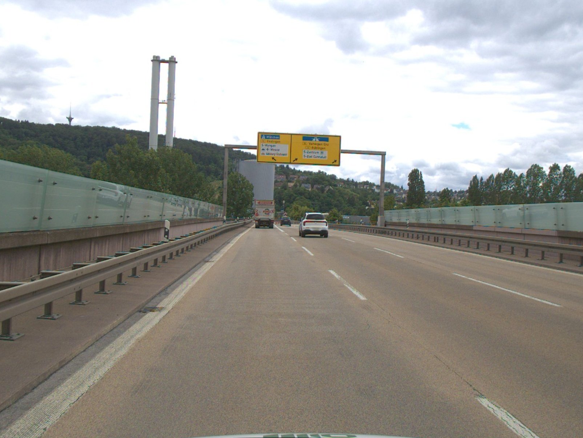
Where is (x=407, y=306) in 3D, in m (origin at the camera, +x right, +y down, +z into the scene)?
(2.06, 1.46, 10.47)

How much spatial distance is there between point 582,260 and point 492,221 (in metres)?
8.61

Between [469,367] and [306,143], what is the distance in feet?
167

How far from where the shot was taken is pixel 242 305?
10.1 m

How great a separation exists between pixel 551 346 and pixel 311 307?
3.97 m

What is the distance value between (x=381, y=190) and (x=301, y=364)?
169 ft

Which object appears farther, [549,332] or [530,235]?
[530,235]

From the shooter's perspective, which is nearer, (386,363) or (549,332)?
(386,363)

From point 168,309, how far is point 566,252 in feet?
49.7

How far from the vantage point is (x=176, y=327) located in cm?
816

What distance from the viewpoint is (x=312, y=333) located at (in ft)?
25.8

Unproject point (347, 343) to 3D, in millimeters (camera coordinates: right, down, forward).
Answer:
(698, 1475, 7370)

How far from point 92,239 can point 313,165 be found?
44.3 metres

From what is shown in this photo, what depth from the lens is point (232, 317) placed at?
889cm

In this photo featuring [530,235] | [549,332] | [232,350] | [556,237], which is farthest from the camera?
[530,235]

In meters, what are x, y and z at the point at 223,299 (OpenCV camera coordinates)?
(-1.26, 1.41, 10.88)

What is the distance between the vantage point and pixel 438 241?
3508cm

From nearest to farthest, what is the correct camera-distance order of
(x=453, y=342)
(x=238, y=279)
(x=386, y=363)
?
1. (x=386, y=363)
2. (x=453, y=342)
3. (x=238, y=279)

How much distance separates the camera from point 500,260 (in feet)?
71.9

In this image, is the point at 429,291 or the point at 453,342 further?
the point at 429,291

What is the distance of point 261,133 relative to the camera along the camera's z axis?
5624cm

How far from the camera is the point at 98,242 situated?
13.5 m

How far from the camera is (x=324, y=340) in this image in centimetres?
750
